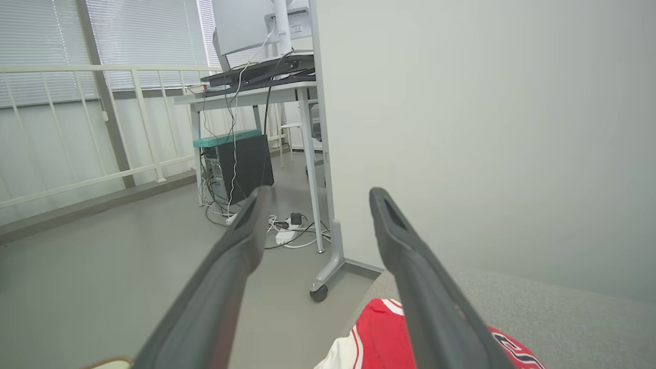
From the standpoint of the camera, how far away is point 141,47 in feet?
7.00

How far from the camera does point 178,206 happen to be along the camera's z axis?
2.13 m

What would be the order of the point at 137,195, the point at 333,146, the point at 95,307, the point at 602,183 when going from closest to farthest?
the point at 602,183 < the point at 333,146 < the point at 95,307 < the point at 137,195

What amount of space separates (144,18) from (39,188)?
161.5 cm

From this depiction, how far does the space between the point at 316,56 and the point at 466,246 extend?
760 millimetres

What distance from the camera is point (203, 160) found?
6.189 feet

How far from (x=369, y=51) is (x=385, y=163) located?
1.124 ft

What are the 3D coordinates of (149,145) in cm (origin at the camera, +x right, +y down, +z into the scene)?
(-168.0, -36.9, 239.6)

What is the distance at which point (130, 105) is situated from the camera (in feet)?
7.30

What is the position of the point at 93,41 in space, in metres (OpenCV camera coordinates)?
(-1.828, -1.113, 1.895)

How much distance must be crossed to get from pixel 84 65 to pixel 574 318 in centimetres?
293.3

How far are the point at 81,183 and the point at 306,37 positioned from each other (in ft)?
7.55

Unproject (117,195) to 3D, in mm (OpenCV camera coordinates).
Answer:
(-1902, 99, 2292)

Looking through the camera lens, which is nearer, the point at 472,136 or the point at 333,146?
the point at 472,136

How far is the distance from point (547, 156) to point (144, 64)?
9.254 ft

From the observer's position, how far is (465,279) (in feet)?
1.53

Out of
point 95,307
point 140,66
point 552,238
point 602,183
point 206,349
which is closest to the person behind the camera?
point 206,349

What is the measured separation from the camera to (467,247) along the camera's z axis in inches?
30.41

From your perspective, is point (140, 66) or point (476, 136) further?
point (140, 66)

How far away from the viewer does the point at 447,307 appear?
6.0cm

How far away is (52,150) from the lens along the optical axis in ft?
6.32

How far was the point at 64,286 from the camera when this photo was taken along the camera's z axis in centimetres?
124.4

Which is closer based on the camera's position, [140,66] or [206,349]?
[206,349]
